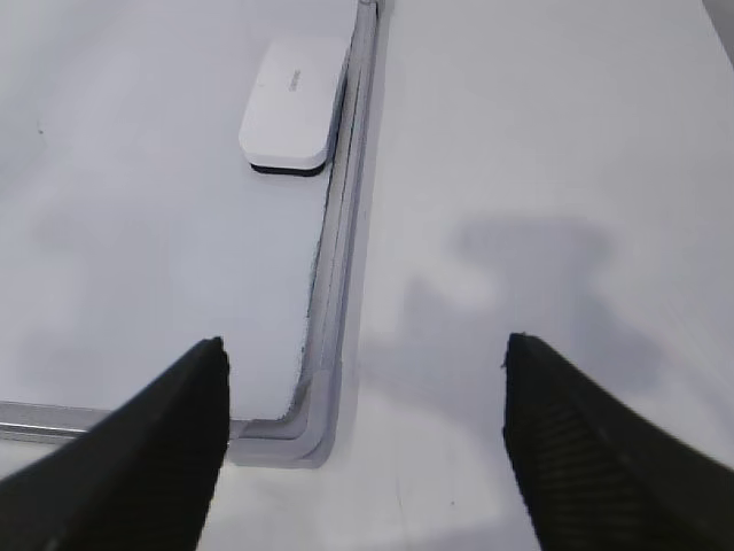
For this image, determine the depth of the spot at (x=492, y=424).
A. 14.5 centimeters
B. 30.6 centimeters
B. 30.6 centimeters
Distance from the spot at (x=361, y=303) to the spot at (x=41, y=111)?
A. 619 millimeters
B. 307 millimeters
B. 307 millimeters
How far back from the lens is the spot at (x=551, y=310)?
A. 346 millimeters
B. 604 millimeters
A. 346 millimeters
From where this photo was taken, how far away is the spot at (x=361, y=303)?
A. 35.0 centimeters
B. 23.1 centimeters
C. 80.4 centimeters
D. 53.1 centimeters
A. 35.0 centimeters
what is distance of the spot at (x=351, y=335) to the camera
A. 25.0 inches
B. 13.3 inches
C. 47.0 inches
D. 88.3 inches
B. 13.3 inches
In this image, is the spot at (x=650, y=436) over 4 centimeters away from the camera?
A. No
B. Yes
B. Yes
